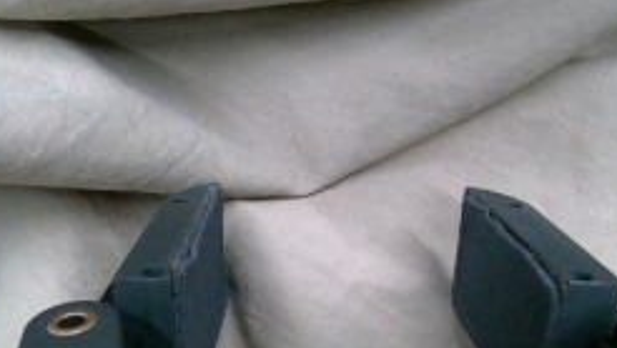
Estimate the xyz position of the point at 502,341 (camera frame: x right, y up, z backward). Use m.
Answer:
(0.028, -0.024, -0.077)

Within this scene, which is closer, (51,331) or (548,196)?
(51,331)

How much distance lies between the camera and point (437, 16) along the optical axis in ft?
0.428

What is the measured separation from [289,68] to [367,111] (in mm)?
19

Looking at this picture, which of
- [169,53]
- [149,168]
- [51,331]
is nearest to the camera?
[51,331]

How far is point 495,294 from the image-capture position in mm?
80

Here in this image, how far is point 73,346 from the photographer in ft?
0.196

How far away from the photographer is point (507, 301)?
0.076 m

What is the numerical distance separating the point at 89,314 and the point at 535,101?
0.112 meters

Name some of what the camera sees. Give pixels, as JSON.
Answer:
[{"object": "fold ridge", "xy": [141, 123]}]

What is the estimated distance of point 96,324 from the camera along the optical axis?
0.063 m

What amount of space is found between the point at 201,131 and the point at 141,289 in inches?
1.78

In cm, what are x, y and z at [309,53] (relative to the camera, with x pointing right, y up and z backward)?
(0.0, 2.6, -12.1)

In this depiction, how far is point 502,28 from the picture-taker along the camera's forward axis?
0.129 m

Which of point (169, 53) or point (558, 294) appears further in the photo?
point (169, 53)

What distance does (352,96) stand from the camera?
0.114 meters

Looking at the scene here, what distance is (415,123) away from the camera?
117mm

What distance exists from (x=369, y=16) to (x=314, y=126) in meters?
0.036
